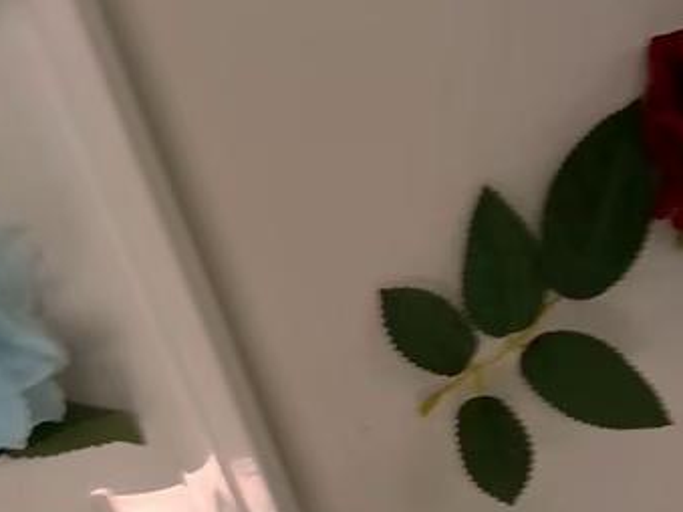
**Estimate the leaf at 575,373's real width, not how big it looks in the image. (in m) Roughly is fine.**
0.03 m

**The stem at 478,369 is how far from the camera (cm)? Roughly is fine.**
32 cm

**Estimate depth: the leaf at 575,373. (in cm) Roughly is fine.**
31 cm

